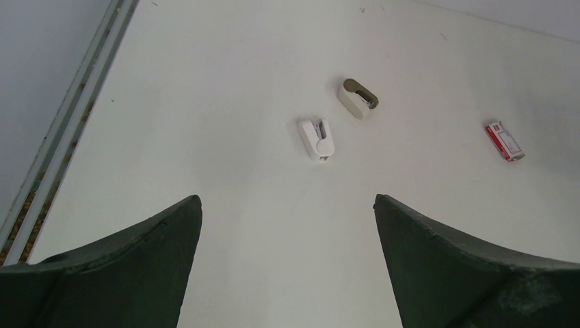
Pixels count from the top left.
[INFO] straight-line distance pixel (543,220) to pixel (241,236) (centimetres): 49.1
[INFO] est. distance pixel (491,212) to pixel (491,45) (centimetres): 38.2
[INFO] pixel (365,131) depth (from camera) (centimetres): 47.5
